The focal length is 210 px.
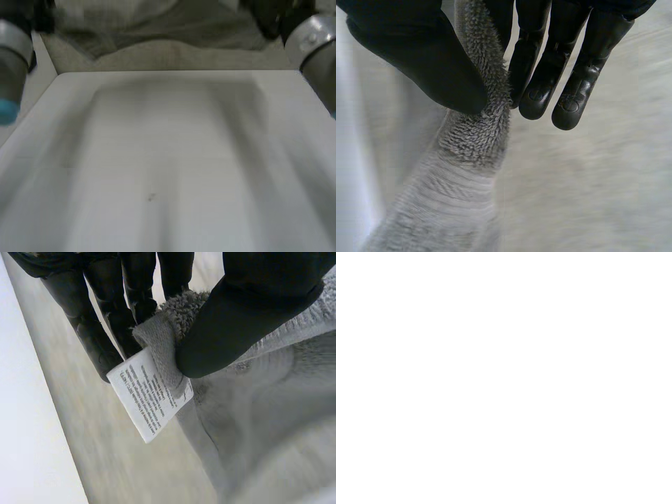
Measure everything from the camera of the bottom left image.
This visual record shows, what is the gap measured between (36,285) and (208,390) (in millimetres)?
642

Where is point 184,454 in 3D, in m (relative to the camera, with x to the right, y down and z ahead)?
(0.043, 0.205, 0.569)

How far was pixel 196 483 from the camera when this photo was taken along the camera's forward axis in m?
0.556

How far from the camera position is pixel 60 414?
23.46 inches

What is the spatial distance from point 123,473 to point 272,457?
410 millimetres

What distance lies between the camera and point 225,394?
0.586 m

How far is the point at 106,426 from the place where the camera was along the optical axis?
1.923 feet

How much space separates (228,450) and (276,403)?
0.622 feet

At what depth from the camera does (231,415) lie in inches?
22.77

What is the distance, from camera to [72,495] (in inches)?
20.21

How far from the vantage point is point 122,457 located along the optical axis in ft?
1.880

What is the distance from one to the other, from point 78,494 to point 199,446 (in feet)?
1.116

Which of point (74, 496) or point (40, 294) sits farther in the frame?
point (40, 294)

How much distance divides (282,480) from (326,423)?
0.653 ft

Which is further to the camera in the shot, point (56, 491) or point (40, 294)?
point (40, 294)

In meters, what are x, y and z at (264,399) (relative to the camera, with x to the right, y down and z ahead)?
(0.272, 0.057, 0.580)

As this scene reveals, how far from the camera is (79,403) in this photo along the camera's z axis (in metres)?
0.597

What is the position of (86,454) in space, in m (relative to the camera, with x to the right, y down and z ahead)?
(-0.231, 0.209, 0.577)

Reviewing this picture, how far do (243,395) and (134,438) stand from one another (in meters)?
0.332

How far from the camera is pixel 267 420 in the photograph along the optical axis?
573mm
